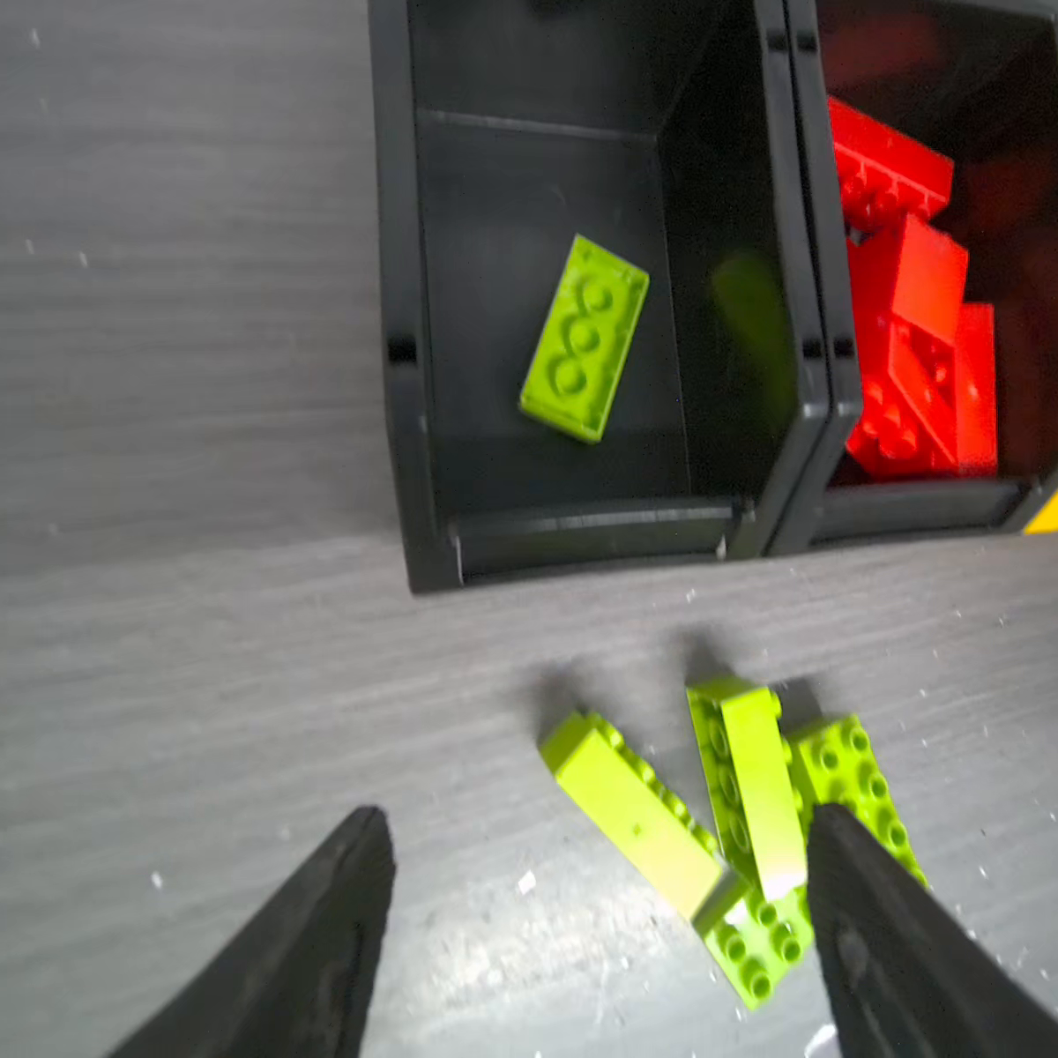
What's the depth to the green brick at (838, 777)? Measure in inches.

8.6 in

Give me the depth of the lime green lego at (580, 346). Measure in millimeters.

220 mm

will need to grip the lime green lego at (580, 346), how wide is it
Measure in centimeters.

3.2 cm

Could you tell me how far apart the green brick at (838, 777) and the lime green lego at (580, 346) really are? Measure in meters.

0.176 m

